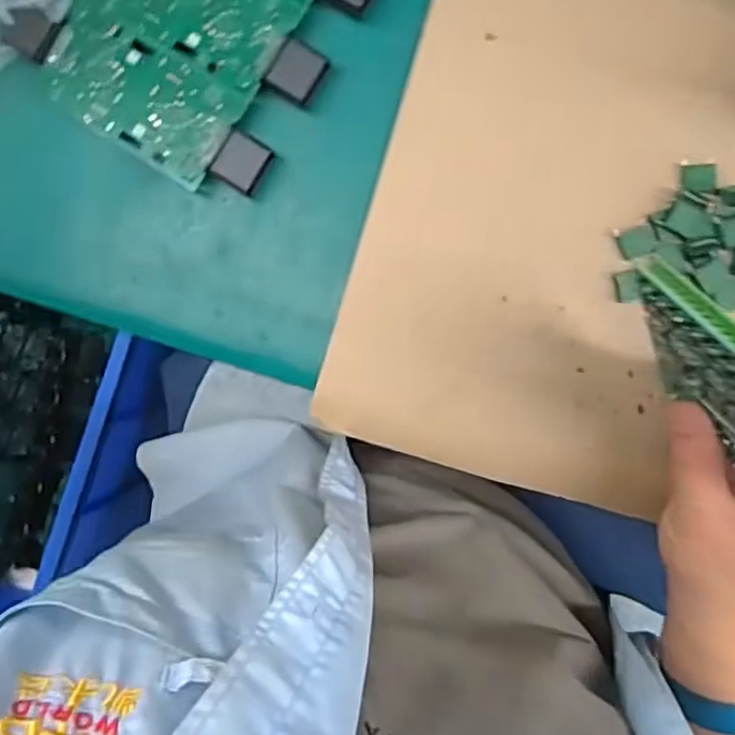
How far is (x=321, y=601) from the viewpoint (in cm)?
27.8

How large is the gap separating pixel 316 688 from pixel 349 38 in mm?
342

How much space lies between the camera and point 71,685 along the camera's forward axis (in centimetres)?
22.1

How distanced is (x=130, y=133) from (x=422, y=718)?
0.342 metres

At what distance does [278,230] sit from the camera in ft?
1.374

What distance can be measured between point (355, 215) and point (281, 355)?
3.72 inches

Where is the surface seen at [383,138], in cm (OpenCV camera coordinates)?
(0.9, -13.5, 40.8)

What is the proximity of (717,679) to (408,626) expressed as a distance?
18.8cm

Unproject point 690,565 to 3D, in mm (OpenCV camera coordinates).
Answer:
(169, 103, 372)

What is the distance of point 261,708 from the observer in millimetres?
224

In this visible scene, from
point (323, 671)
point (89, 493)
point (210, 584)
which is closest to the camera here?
point (323, 671)

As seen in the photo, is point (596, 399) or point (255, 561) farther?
point (596, 399)

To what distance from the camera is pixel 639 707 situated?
33.9 cm

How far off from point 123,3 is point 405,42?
16.6cm

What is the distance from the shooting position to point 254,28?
15.58 inches

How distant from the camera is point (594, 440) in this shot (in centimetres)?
42.1

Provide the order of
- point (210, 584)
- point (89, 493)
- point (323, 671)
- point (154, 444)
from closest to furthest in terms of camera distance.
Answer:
1. point (323, 671)
2. point (210, 584)
3. point (154, 444)
4. point (89, 493)

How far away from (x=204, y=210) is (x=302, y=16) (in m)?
0.126

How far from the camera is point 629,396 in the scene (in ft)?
1.350

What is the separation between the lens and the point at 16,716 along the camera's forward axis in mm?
204

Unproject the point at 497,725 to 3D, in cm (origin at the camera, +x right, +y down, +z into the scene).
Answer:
(5.1, 14.1, 28.0)

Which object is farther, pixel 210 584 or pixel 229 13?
pixel 229 13

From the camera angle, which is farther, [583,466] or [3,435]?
[3,435]
